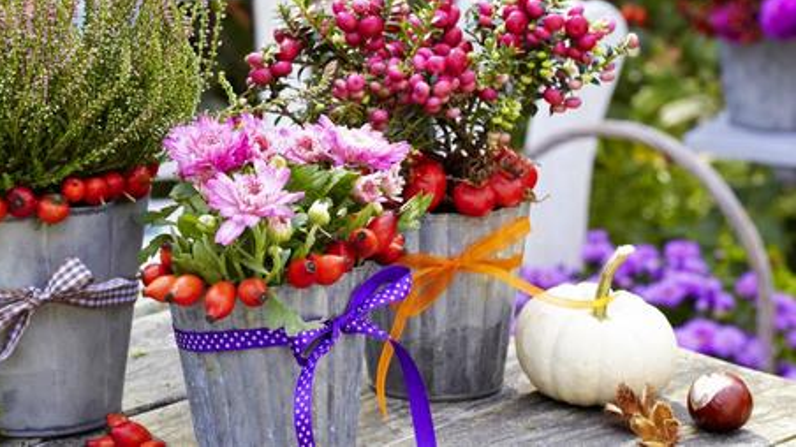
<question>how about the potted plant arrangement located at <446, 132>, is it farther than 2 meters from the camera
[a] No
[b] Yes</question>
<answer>a</answer>
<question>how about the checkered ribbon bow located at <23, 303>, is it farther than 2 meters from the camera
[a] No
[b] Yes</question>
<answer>a</answer>
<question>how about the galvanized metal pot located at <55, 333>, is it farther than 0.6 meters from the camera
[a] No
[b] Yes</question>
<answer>b</answer>
